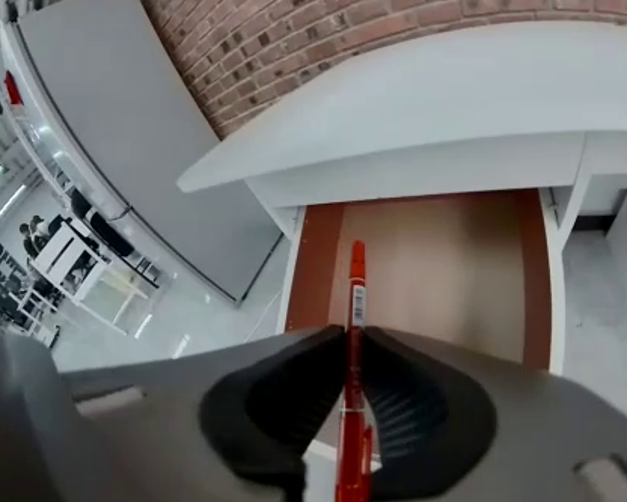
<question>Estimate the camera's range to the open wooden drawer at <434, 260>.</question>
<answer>Around 28.3 centimetres.</answer>
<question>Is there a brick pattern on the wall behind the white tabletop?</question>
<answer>Yes, the wall has a brick pattern.</answer>
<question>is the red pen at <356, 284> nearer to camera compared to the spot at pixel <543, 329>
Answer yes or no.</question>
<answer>yes</answer>
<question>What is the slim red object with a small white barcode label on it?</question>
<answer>It is a red pen.</answer>
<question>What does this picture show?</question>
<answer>A black gripper holds a red pen in front of an open, empty drawer under a white tabletop, with a brick-patterned wall behind it and a room with tables to the left.</answer>
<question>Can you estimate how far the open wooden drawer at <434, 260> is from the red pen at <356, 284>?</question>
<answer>About 21.3 centimetres.</answer>
